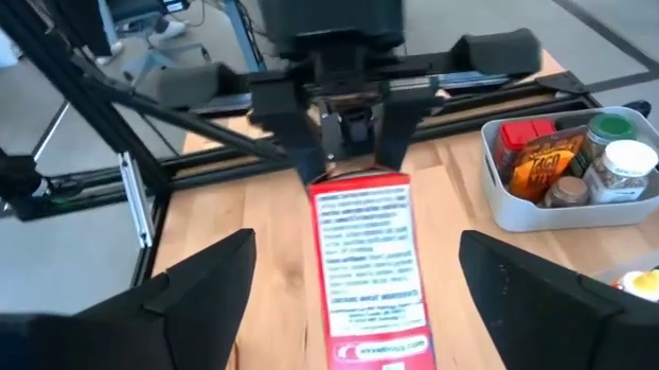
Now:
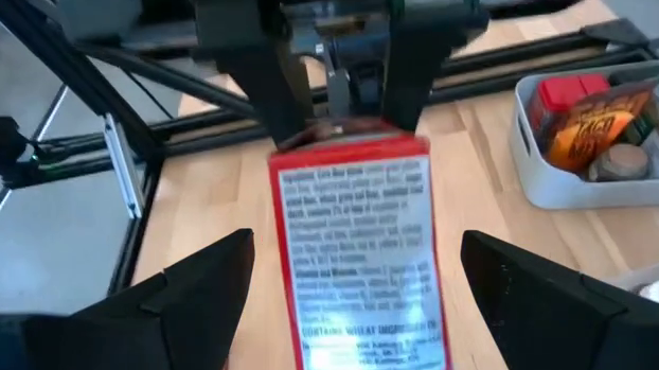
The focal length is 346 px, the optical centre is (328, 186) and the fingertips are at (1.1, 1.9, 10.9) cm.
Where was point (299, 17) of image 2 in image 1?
[318, 95]
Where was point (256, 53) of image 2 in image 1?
[291, 118]
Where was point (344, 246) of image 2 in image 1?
[358, 241]
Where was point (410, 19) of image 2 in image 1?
[394, 98]
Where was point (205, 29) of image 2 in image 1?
[257, 103]
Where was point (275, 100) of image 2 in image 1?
[304, 149]
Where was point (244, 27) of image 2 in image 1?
[285, 102]
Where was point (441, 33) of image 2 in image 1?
[415, 108]
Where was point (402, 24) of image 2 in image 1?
[389, 102]
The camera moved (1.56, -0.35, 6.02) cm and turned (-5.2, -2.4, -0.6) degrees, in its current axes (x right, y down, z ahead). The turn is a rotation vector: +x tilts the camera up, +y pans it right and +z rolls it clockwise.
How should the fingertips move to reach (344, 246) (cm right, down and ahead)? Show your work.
Same point in image 1: (358, 241)
Lens distortion: small
Without the rotation = (358, 241) rotated by (5.2, 2.4, 0.6) degrees = (372, 210)
Parallax in y = 210 - 246 = -36 px
Pixels from centre = 210 - 186 = 24 px
Depth = (focal length * move down - pixels from centre * move ahead) / parallax = (346 * (-0.35) - 24 * 6.02) / (-36) = (-121.1 - 144.48) / (-36) = -265.58 / (-36) = 7.4 cm
Right of the camera = (x - centre x) * depth / focal length = (344 - 328) * 7.4 / 346 = 0.3 cm
Down from the camera = (y - centre y) * depth / focal length = (246 - 186) * 7.4 / 346 = 1.3 cm
From the fingertips = (right, down, depth) - fingertips = (0.3, 1.3, 7.4) - (1.1, 1.9, 10.9) = (-0.8, -0.6, -3.5) cm
Between the fingers? maybe
